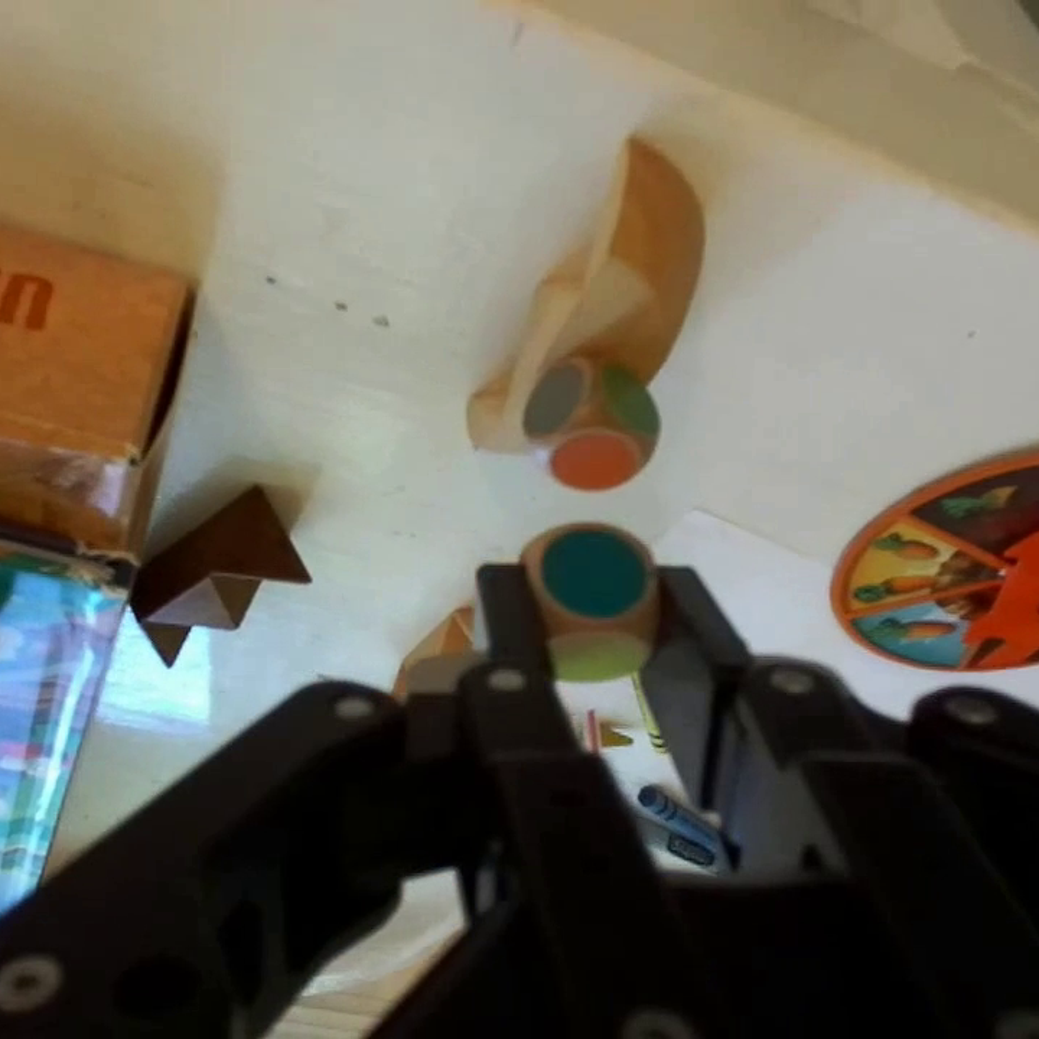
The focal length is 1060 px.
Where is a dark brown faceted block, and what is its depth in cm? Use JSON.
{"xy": [224, 560], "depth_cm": 26.7}
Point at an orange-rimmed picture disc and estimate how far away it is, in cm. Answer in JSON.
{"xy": [1032, 560], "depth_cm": 26.4}
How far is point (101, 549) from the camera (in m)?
0.204
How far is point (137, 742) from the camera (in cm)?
38.3
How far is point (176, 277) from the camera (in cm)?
21.7
